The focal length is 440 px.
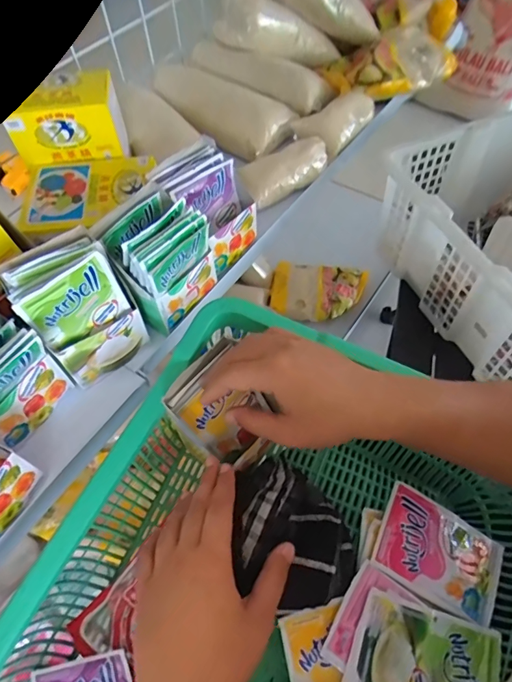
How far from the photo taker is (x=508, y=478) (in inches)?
13.03

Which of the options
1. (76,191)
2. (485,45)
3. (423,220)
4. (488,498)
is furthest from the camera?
(485,45)

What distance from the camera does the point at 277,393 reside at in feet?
1.00

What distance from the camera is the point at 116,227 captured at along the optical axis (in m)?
0.41

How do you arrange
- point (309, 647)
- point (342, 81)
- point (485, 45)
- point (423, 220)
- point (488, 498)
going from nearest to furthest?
point (309, 647) < point (488, 498) < point (423, 220) < point (342, 81) < point (485, 45)

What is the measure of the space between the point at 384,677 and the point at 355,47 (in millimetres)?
875

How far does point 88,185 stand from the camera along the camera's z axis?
481 mm

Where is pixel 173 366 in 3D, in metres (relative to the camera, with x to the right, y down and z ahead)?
(-0.071, 0.022, 0.379)

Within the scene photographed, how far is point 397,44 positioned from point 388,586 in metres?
0.75

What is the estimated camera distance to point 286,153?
21.93 inches

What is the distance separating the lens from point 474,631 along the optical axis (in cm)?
35.2

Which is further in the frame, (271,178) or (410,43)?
(410,43)

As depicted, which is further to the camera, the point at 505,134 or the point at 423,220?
the point at 505,134

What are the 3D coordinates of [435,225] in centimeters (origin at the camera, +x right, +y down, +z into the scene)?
(20.5, -13.3, 50.4)

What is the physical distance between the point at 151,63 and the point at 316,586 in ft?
2.30

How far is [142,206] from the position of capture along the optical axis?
0.43 metres

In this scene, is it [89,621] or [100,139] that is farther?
[100,139]

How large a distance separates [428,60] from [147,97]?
0.45 m

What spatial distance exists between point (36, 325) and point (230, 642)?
272 mm

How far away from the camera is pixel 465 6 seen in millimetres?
1883

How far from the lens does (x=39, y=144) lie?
48.9 centimetres

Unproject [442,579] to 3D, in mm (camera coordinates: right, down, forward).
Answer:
(157, 201, 371)
